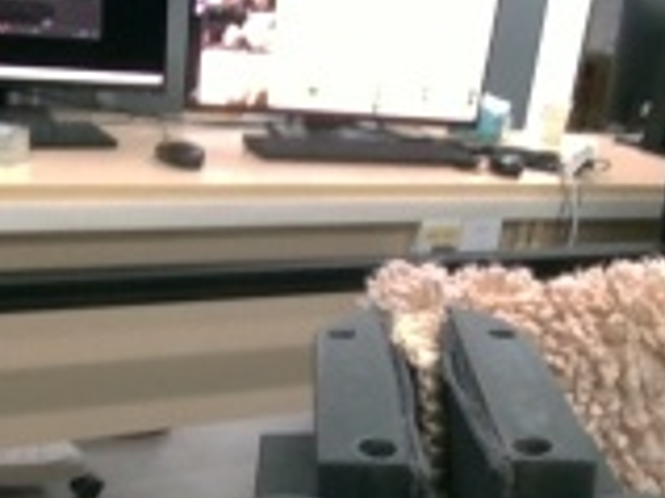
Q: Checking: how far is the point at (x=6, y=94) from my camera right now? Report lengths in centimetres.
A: 164.1 centimetres.
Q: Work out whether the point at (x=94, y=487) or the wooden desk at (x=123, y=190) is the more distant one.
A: The point at (x=94, y=487).
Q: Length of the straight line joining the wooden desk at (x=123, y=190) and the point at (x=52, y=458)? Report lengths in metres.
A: 0.706 metres.
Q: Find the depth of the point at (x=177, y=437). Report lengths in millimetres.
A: 2085 millimetres.
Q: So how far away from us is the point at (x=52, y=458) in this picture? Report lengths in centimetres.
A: 174.3 centimetres.
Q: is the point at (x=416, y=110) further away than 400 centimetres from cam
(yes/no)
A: No.
